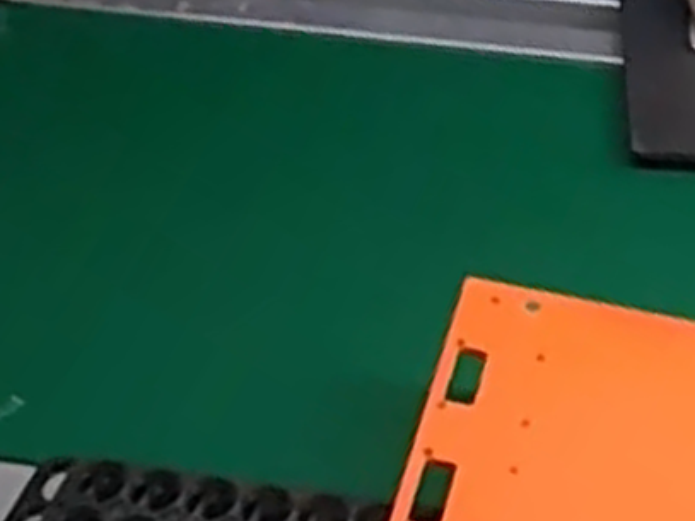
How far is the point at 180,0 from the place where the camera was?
0.935m

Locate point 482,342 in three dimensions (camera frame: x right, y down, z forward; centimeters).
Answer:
(5.7, 3.5, 55.8)

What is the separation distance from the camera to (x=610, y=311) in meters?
0.570

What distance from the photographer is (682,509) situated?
19.69 inches

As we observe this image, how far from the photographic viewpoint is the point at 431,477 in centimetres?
51.0

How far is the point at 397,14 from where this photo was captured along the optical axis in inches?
36.01

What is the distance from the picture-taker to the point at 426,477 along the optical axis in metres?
0.509

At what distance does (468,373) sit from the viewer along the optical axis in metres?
0.547

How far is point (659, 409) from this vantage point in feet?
1.754

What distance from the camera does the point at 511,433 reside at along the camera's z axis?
0.526 m

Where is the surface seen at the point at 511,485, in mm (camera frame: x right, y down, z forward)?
(63, 86, 508)

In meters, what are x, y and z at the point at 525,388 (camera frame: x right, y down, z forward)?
(0.073, 0.052, 0.542)
